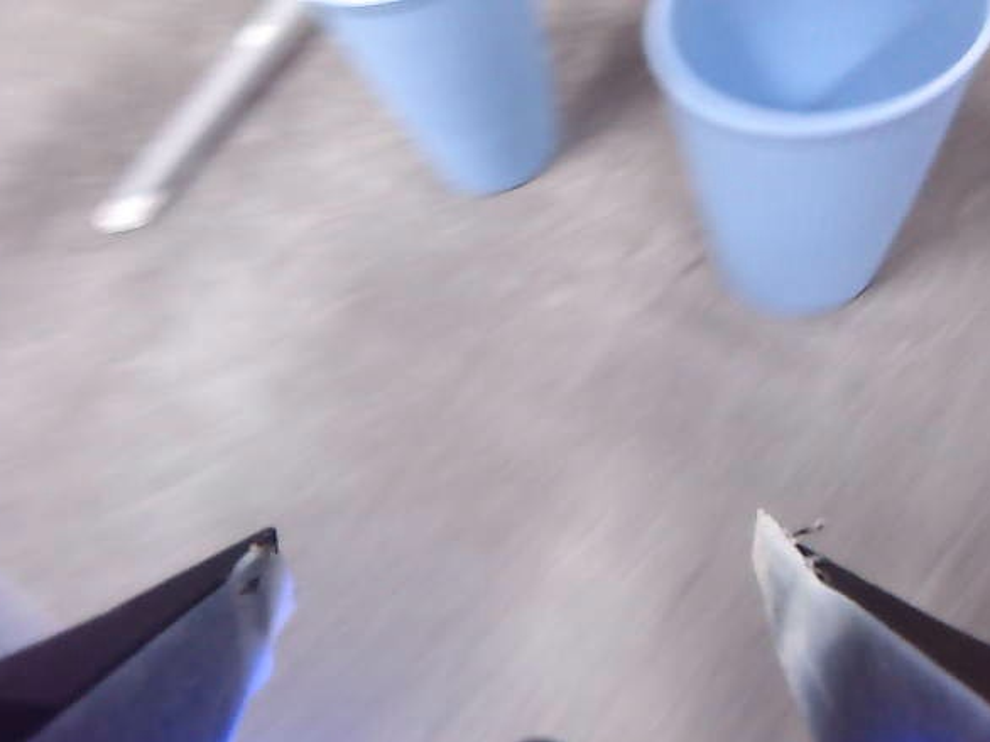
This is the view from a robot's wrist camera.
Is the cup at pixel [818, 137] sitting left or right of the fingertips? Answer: Right.
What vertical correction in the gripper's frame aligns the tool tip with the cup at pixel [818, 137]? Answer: 6.6 cm up.
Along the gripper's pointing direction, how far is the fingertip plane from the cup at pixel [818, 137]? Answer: 7.7 cm.
